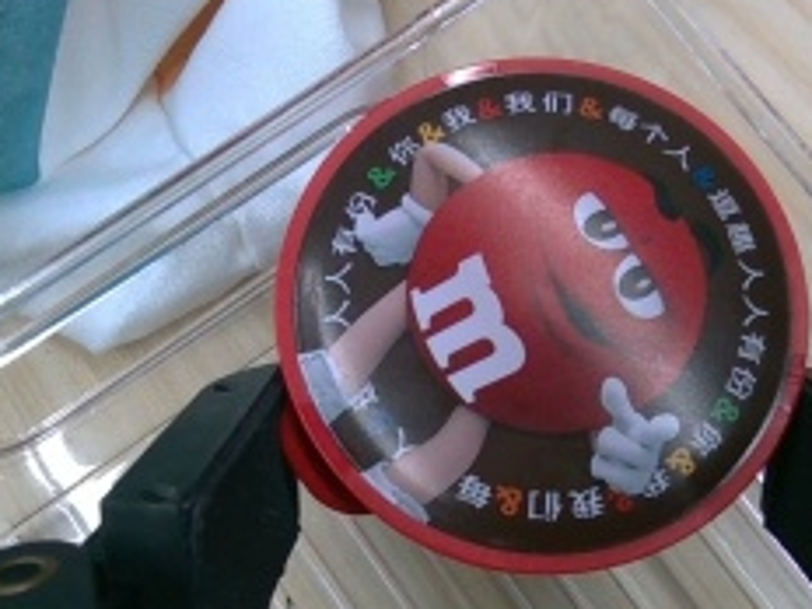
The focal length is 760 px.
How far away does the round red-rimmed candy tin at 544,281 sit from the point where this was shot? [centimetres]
about 7.8 centimetres
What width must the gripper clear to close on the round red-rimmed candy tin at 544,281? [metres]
about 0.055 metres
